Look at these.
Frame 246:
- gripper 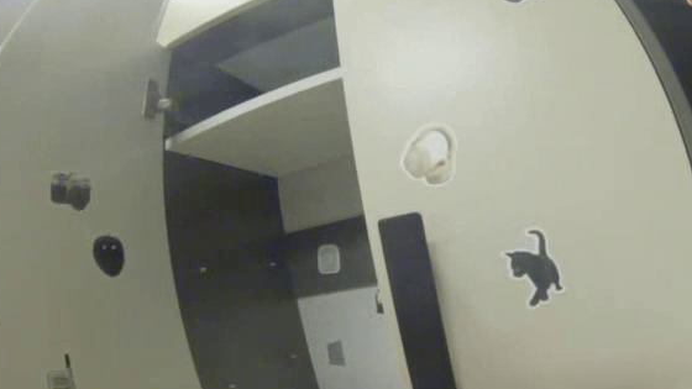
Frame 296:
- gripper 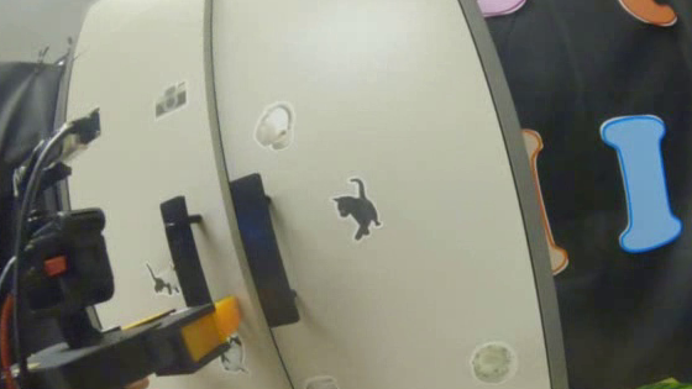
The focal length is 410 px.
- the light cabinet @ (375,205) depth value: 342 mm.
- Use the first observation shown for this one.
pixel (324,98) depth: 425 mm.
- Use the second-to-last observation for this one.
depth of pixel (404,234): 253 mm.
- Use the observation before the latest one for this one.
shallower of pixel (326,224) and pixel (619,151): Pixel (619,151).
